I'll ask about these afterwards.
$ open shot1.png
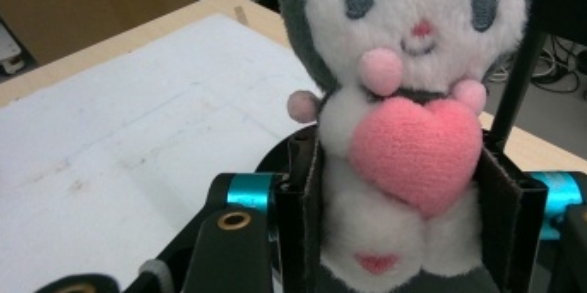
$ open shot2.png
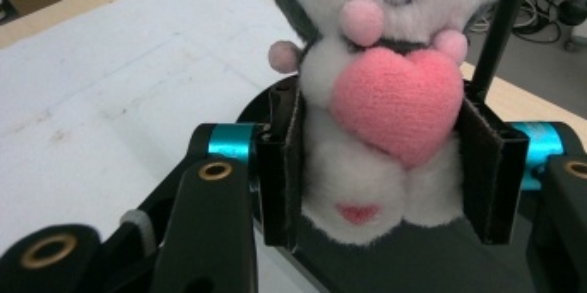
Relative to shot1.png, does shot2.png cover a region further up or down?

down

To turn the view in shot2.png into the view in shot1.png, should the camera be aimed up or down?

up

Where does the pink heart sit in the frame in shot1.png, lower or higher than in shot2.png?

lower

